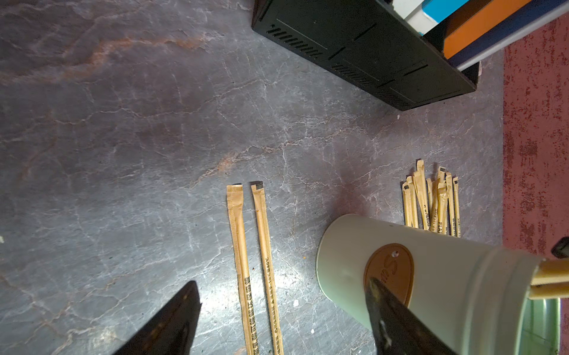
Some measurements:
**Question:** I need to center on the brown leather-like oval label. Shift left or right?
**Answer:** right

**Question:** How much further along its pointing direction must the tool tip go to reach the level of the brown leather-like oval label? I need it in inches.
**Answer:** approximately 2.0 in

